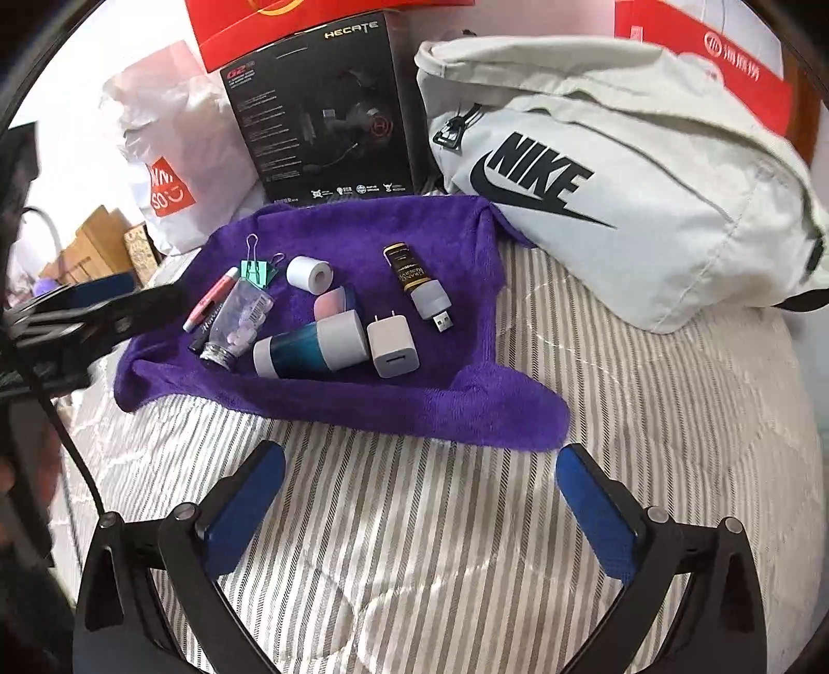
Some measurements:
Give your best guess for how wide the white charger plug is. [metres] Just the number.
0.03
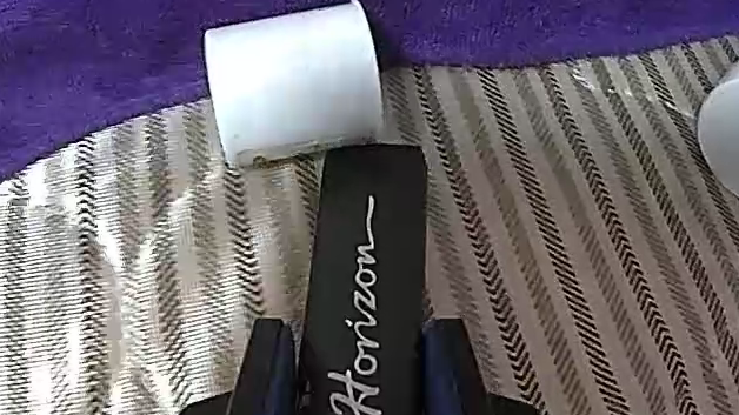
Give your best guess for how wide the white roll at [291, 81] is. [metres] Just the number.
0.03
